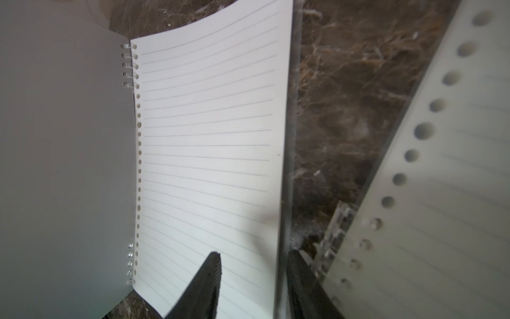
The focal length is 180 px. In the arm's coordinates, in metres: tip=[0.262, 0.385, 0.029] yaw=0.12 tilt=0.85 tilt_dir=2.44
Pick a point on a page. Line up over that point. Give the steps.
Page: pixel (211, 72)
Going straight down, the gripper lands at: (271, 250)
Offset right in the picture ≈ -0.047 m
Offset up in the picture ≈ 0.118 m
Picture right, in the arm's axes = (cos(yaw), sin(yaw)) = (cos(0.12), sin(0.12)) = (0.993, 0.120)
Picture up, in the arm's axes = (-sin(yaw), cos(yaw)) = (-0.120, 0.993)
Move = offset right · picture right + offset up · picture up = -0.047 · (0.993, 0.120) + 0.118 · (-0.120, 0.993) = (-0.061, 0.112) m
Goal = tip + move = (0.262, 0.385) + (-0.061, 0.112) = (0.201, 0.497) m
Length of the move = √((-0.061)² + 0.112²) = 0.128 m
Already lined up (within 0.02 m)? 0.128 ≥ 0.02, so no
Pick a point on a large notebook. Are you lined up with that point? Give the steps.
Large notebook: pixel (142, 129)
Going straight down, the gripper lands at: (271, 250)
Offset right in the picture ≈ -0.153 m
Offset up in the picture ≈ 0.091 m
Picture right, in the arm's axes = (cos(yaw), sin(yaw)) = (cos(0.12), sin(0.12)) = (0.993, 0.120)
Picture up, in the arm's axes = (-sin(yaw), cos(yaw)) = (-0.120, 0.993)
Move = offset right · picture right + offset up · picture up = -0.153 · (0.993, 0.120) + 0.091 · (-0.120, 0.993) = (-0.163, 0.072) m
Goal = tip + move = (0.262, 0.385) + (-0.163, 0.072) = (0.099, 0.457) m
Length of the move = √((-0.163)² + 0.072²) = 0.178 m
Lined up (within 0.02 m)? 0.178 ≥ 0.02, so no
